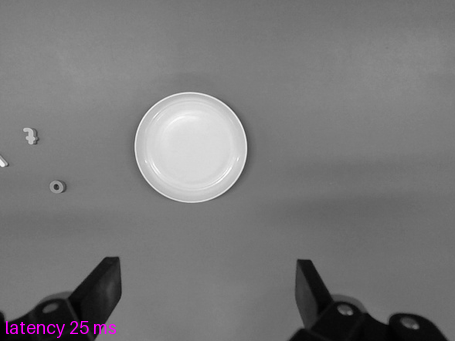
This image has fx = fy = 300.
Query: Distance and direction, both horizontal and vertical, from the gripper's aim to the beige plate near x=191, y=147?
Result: 58 mm to the left, then 32 mm up
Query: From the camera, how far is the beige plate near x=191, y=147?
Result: 550 mm
